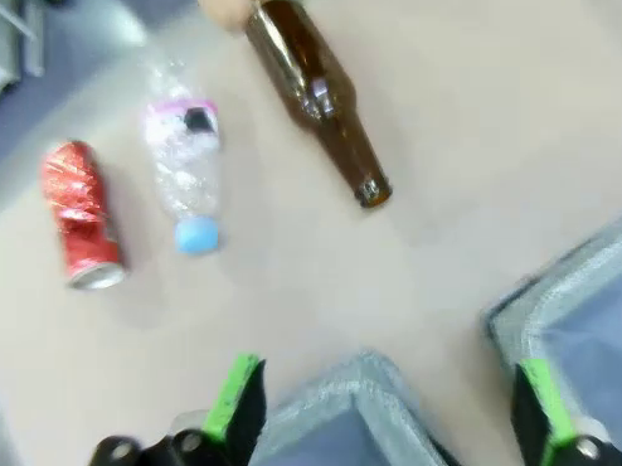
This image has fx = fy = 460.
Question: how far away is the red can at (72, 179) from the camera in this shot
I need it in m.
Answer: Depth: 0.337 m.

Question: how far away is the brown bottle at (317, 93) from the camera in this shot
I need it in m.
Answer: Depth: 0.319 m.

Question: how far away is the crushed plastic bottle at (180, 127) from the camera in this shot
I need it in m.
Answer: Depth: 0.330 m.

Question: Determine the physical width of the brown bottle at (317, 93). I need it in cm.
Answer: Roughly 5.2 cm.

